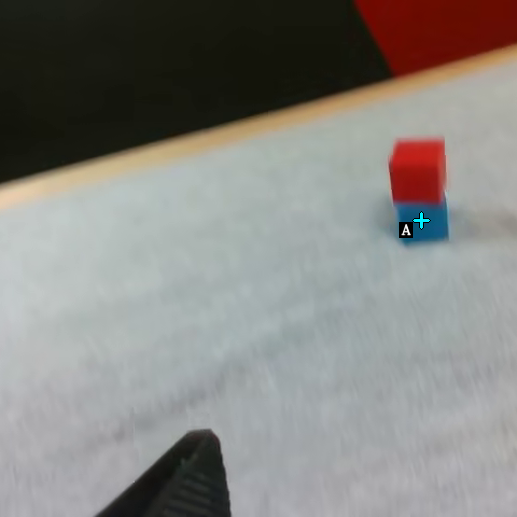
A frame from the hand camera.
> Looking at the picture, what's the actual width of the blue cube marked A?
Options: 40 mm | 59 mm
40 mm
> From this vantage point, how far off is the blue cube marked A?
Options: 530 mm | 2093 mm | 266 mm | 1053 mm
530 mm
